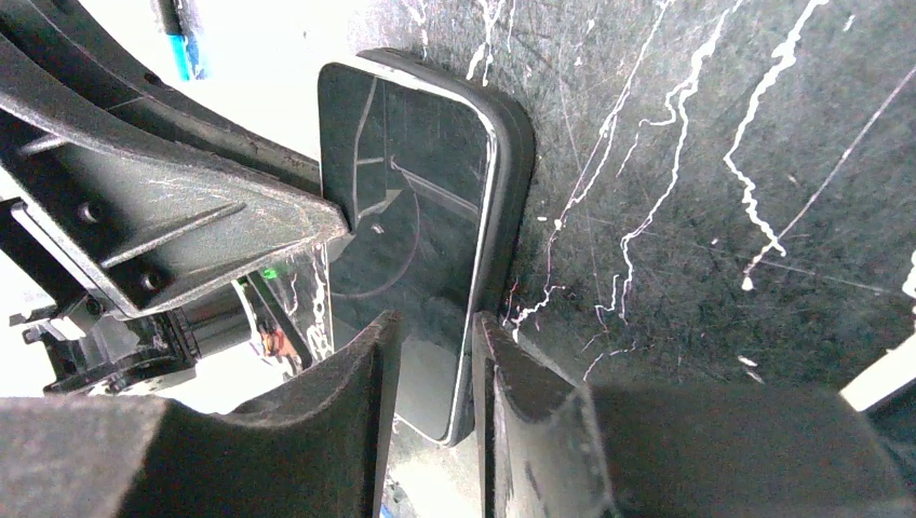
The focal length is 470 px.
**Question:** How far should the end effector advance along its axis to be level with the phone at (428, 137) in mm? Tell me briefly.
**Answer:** 32 mm.

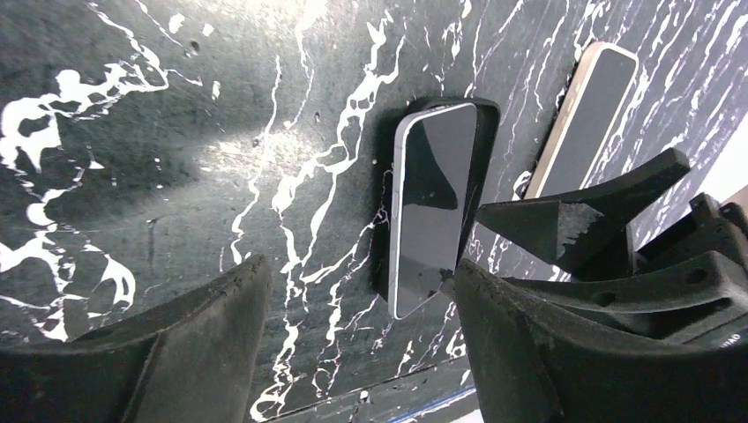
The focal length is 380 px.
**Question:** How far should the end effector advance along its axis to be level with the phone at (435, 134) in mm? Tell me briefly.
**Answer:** 96 mm.

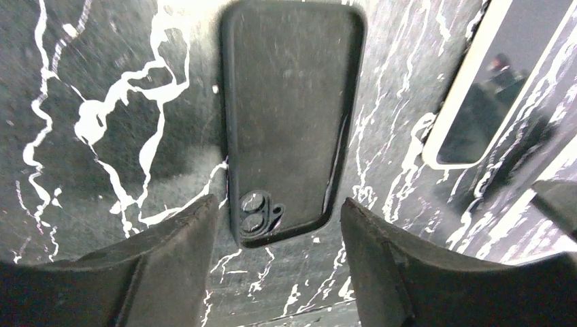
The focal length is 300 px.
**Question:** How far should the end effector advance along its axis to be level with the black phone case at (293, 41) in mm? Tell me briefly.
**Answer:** 64 mm.

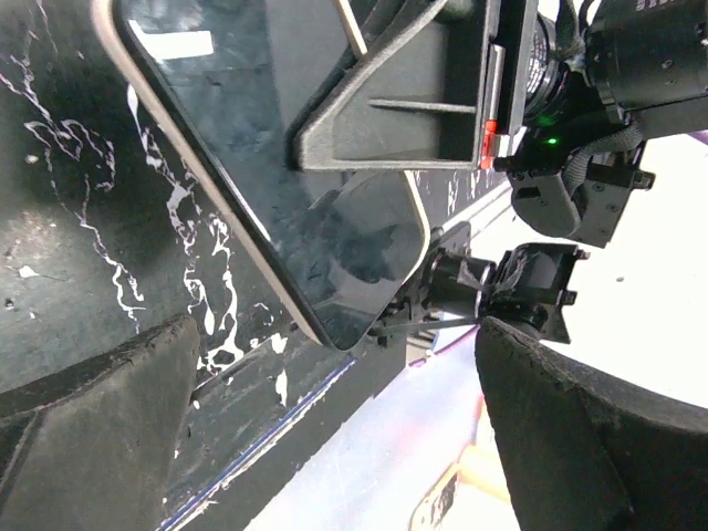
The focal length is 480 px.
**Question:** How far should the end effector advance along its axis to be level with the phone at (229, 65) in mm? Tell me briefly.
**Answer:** 45 mm.

